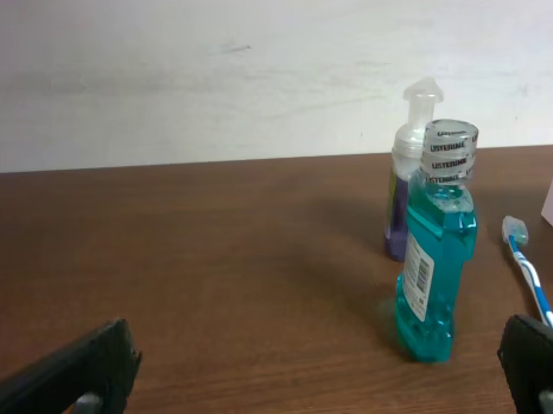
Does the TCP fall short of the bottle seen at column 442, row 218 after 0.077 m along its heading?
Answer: Yes.
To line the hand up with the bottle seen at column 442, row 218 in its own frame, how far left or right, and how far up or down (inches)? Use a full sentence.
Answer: Aligning the claw with the bottle seen at column 442, row 218 in the gripper's own frame takes 2.9 in to the right and 1.7 in down.
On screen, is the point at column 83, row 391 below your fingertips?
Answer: Yes.
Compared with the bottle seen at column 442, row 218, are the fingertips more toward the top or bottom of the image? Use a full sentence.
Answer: The fingertips are closer to the bottom edge than the bottle seen at column 442, row 218.
